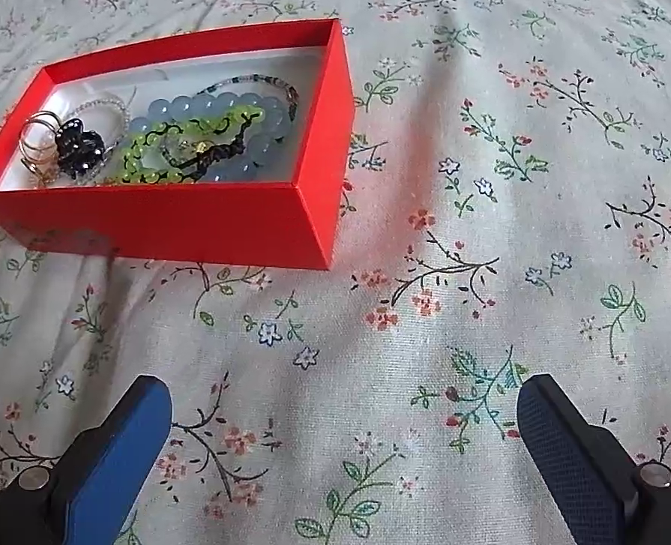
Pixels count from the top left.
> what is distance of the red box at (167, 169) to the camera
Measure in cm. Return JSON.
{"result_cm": 16.9}
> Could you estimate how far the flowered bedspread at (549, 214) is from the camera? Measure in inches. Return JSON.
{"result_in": 7.4}
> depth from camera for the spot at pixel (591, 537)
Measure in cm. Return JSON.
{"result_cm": 6.5}
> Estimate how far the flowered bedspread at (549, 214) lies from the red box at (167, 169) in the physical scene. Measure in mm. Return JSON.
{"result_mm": 163}
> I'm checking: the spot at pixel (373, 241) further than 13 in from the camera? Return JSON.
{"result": false}
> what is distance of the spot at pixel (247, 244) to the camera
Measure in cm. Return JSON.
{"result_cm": 17.7}
